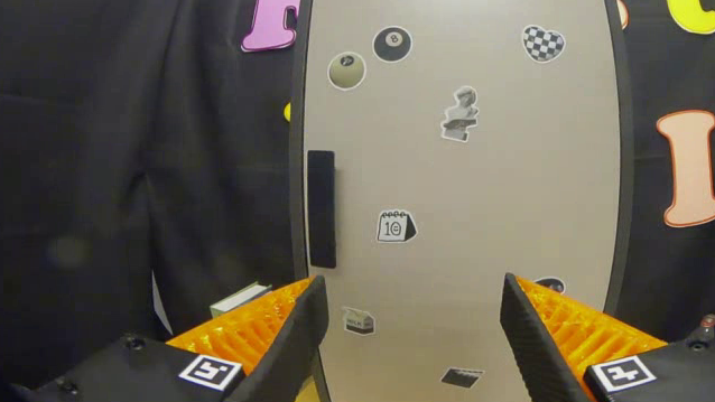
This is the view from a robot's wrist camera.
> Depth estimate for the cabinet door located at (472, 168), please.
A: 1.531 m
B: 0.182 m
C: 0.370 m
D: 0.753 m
C: 0.370 m
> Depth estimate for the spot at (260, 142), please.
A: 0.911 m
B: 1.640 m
A: 0.911 m
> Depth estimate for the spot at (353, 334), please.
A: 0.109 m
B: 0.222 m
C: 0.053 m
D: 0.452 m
D: 0.452 m
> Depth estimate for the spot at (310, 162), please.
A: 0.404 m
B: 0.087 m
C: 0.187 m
A: 0.404 m
